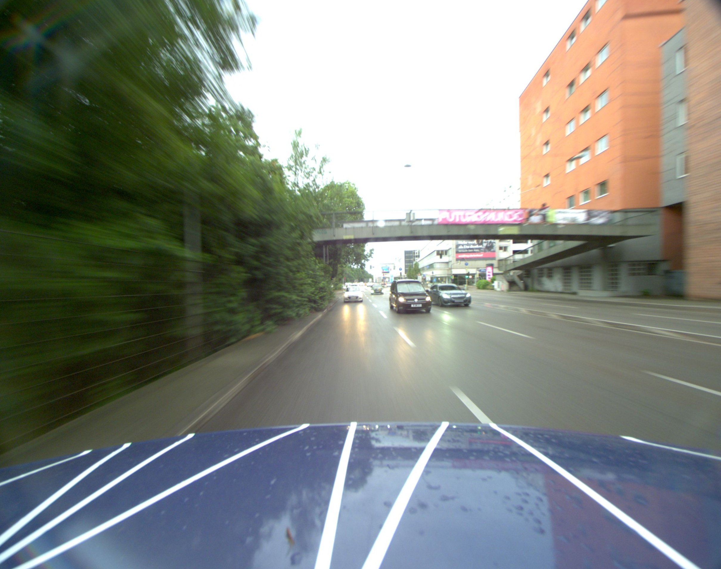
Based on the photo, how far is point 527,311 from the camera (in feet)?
44.5

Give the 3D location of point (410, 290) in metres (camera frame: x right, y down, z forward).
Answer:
(3.01, 0.37, 16.53)

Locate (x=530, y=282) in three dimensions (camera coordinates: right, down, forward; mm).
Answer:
(23533, -256, 38329)

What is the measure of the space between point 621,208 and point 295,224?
90.7 feet

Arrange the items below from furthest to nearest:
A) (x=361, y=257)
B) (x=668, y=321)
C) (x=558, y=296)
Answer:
(x=361, y=257) → (x=558, y=296) → (x=668, y=321)

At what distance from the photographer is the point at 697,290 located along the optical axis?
1727 centimetres

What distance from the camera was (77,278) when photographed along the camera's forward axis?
10.2 ft

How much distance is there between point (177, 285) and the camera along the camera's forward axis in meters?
4.53

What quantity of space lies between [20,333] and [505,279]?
4434 cm

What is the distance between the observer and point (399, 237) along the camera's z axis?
1766 cm

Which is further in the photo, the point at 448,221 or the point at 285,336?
the point at 448,221

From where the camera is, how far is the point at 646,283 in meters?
23.0

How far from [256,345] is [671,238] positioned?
32324mm

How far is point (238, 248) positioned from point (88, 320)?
3.46 m

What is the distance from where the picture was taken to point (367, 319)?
1284 centimetres

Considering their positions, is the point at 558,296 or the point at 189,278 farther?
the point at 558,296

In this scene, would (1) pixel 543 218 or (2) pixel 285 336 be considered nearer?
(2) pixel 285 336

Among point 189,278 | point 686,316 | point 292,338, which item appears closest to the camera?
point 189,278

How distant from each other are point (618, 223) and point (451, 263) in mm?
52408

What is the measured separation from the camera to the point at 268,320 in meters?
9.36

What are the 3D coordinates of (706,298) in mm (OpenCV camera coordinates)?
(20771, 874, 16823)

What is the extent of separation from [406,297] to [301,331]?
7.16m

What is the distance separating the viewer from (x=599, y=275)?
2571 centimetres
